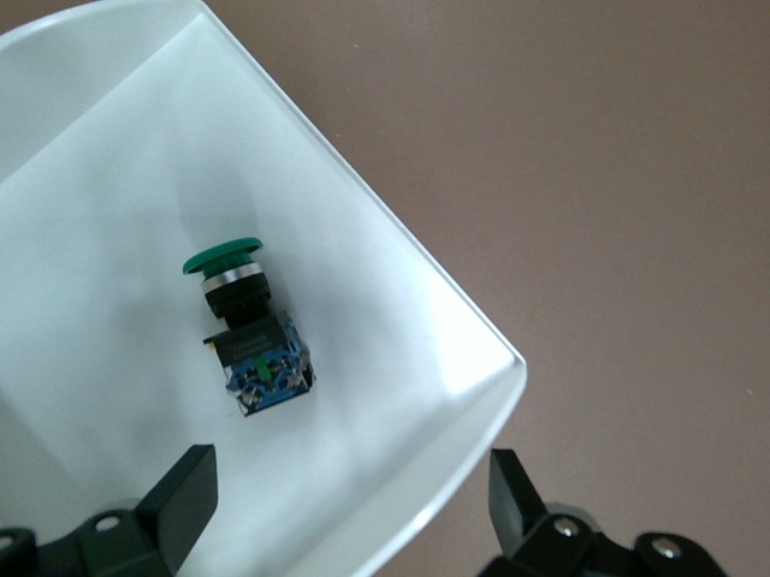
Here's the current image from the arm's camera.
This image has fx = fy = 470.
What lateral offset do the fingertips have to make up to be aligned with the green cap seen at (218, 259)?
=> It comes to 2.6 in left.
What vertical jog, in the gripper's own frame, puts the fingertips in line with the green cap seen at (218, 259)?
=> I'd say 2.7 in up.
How far ahead of your fingertips is the green cap seen at (218, 259), counting only the way the gripper faces?
=> About 2.3 in along the axis.
